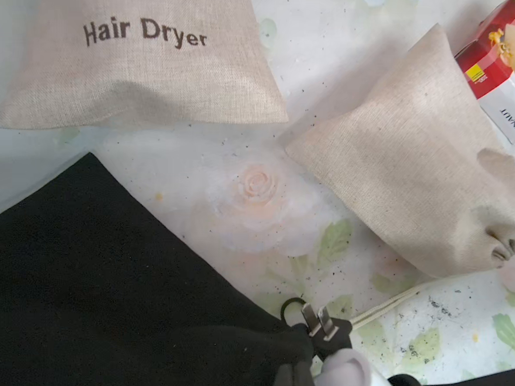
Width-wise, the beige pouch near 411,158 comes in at 186 mm.
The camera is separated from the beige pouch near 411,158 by 238 mm.
